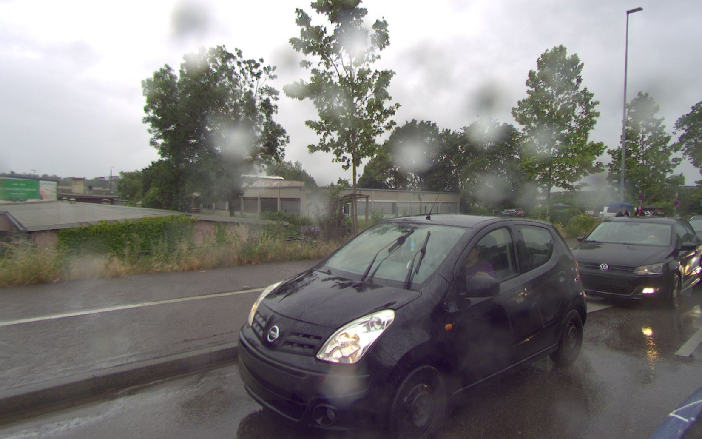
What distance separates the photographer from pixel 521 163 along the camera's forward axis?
1978 cm

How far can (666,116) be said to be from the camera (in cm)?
2711

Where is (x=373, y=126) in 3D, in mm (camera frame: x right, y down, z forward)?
(675, -2764, 12919)

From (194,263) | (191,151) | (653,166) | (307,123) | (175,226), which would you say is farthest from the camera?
(191,151)

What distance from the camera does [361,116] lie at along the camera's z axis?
12.7m

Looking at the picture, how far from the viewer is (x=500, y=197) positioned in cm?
6196

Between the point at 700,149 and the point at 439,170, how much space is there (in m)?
33.1

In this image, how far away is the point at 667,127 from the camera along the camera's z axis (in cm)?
2687

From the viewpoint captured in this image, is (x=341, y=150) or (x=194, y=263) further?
(x=341, y=150)

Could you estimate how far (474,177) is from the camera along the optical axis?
75.4m

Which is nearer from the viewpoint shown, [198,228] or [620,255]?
[620,255]

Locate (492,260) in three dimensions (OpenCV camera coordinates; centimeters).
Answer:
(151, 43, 458)

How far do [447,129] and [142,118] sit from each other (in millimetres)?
55372

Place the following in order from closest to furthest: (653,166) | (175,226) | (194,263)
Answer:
(194,263) < (175,226) < (653,166)

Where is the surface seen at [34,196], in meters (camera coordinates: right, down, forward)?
(-34.79, -2.42, 45.79)

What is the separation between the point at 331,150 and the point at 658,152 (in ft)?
84.6

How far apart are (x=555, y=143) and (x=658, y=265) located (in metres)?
14.1

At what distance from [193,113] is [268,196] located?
22.9m

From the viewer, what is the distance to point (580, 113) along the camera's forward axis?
20.2 metres

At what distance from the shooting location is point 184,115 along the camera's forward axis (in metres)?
30.0

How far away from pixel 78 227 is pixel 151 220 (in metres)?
2.74

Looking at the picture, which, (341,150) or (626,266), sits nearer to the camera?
(626,266)

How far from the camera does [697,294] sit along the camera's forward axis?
7.92 metres
